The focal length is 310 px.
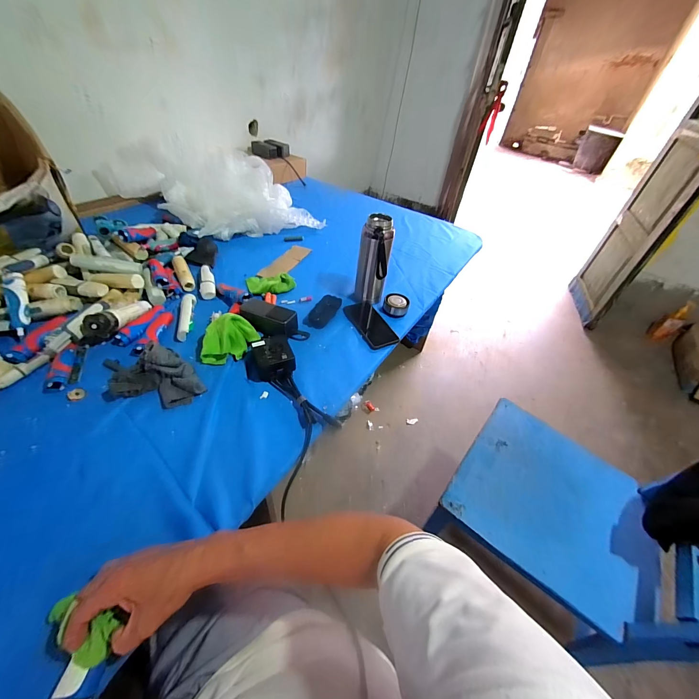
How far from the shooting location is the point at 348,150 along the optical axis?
6.623 feet

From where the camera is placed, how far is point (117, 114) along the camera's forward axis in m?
1.00

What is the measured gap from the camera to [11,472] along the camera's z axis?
17.66 inches

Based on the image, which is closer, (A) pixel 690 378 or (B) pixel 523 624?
(B) pixel 523 624

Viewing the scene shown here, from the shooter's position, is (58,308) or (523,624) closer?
(523,624)

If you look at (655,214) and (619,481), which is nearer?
(619,481)

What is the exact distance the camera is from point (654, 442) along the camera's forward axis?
1.24m

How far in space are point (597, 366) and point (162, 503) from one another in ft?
6.02

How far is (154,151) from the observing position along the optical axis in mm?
1116

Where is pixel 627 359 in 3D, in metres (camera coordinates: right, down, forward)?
(1.421, 0.050, 1.566)

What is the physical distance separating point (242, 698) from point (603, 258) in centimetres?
233.2

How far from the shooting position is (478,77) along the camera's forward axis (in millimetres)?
1756

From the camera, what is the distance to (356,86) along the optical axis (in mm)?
1781

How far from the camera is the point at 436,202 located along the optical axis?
7.521 feet

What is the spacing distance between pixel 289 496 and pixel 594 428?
1.31m

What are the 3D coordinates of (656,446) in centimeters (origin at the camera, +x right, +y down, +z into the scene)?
(122.5, 38.8, 122.0)

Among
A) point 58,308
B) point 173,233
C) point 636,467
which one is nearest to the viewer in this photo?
point 58,308

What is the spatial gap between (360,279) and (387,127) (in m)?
1.73

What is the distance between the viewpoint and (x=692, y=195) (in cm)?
129.9

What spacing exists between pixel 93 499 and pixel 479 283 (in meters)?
2.44

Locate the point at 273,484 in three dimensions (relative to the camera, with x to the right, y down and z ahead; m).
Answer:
(-0.119, 0.211, 0.479)

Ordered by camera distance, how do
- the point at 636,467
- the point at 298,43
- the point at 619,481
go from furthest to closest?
the point at 298,43 > the point at 636,467 > the point at 619,481

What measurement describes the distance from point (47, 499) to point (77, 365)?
25.5 cm
